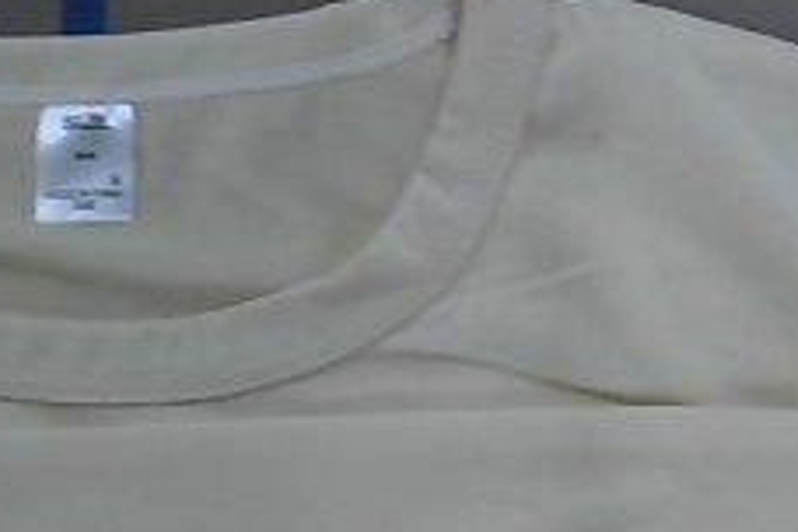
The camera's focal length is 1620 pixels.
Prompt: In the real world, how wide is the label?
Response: 2.1cm

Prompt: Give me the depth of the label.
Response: 34.7cm

